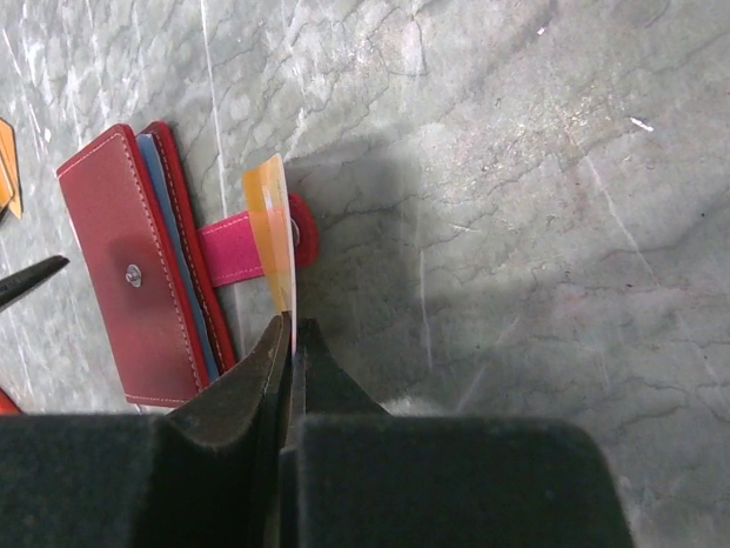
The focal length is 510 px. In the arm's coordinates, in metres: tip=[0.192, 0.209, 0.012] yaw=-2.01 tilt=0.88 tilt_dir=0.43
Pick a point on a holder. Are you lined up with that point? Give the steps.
Holder: at (134, 266)
Where the gripper would land, going straight down: (319, 317)
Gap right in the picture ≈ -0.072 m
Gap up in the picture ≈ 0.005 m
Picture right, in the arm's axes = (cos(yaw), sin(yaw)) = (cos(-2.01), sin(-2.01)) = (-0.425, -0.905)
Picture up, in the arm's axes = (-sin(yaw), cos(yaw)) = (0.905, -0.425)
Move = gap right × picture right + gap up × picture up = -0.072 × (-0.425, -0.905) + 0.005 × (0.905, -0.425) = (0.035, 0.063) m
Goal = tip + move = (0.192, 0.209) + (0.035, 0.063) = (0.227, 0.272) m
Distance to move = √(0.035² + 0.063²) = 0.072 m
Lined up (within 0.02 m)? 0.072 ≥ 0.02, so no
